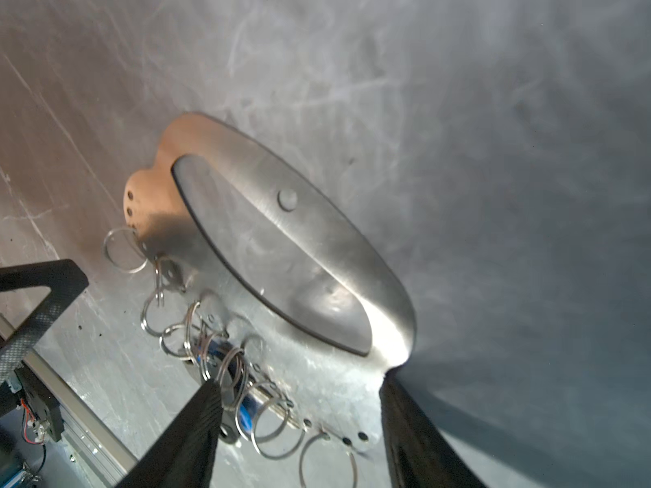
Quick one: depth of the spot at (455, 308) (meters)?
Roughly 0.082 m from the viewpoint.
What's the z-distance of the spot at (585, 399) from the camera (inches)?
3.0 in.
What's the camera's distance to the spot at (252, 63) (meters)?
0.085 m, roughly.
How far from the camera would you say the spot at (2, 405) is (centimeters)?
It's about 30.6 cm away.
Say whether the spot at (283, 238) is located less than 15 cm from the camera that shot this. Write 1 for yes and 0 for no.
1
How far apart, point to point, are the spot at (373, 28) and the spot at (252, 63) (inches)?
Roughly 1.5 in in a straight line.
